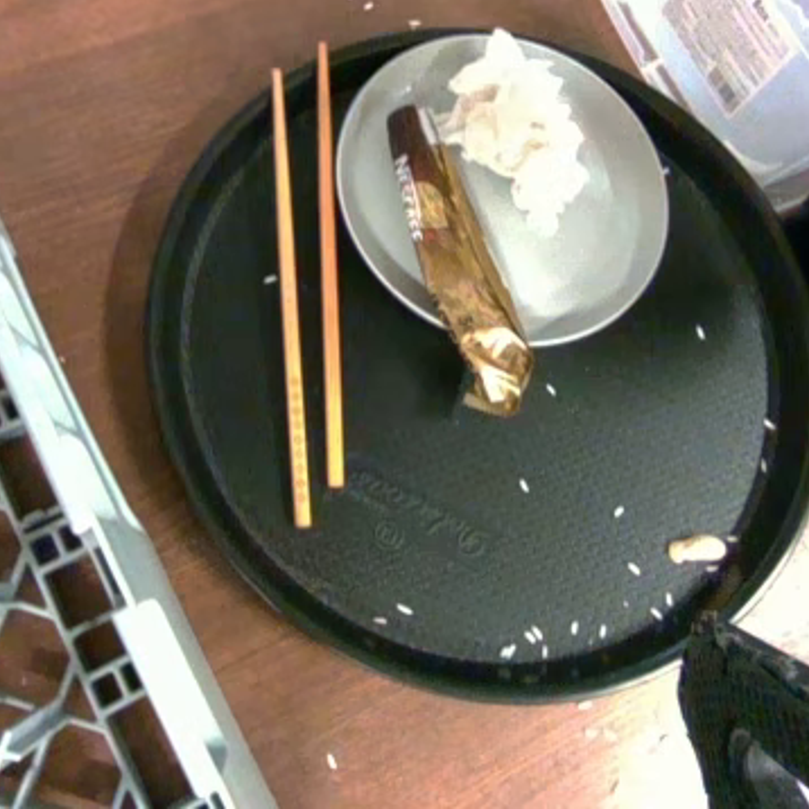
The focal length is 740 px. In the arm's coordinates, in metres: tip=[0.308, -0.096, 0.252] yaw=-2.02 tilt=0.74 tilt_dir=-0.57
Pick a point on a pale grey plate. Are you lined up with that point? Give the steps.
Pale grey plate: pixel (579, 274)
Spot straight below the gripper: (267, 627)
Error right in the image ≈ 0.166 m
Error up in the image ≈ 0.188 m
Image right, in the arm's axes = (cos(yaw), sin(yaw)) = (cos(-2.02), sin(-2.02)) = (-0.434, -0.901)
Image up, in the arm's axes = (-sin(yaw), cos(yaw)) = (0.901, -0.434)
Move = error right × image right + error up × image up = 0.166 × (-0.434, -0.901) + 0.188 × (0.901, -0.434) = (0.097, -0.231) m
New position = tip + move = (0.308, -0.096) + (0.097, -0.231) = (0.405, -0.327) m
Distance to move = √(0.097² + (-0.231)²) = 0.251 m
Lined up (within 0.02 m)? 0.251 ≥ 0.02, so no
